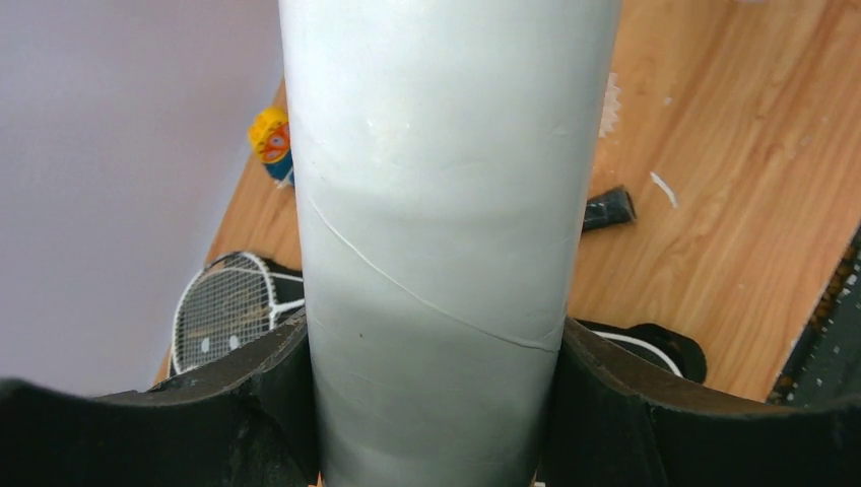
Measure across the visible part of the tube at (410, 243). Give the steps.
Real size ≈ 5.2 cm
Opposite edges: (301, 243), (577, 243)
Size in pixels = 577 - 301 = 276 px
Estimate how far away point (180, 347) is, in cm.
65.3
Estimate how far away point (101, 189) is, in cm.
58.8
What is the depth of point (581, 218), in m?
0.08
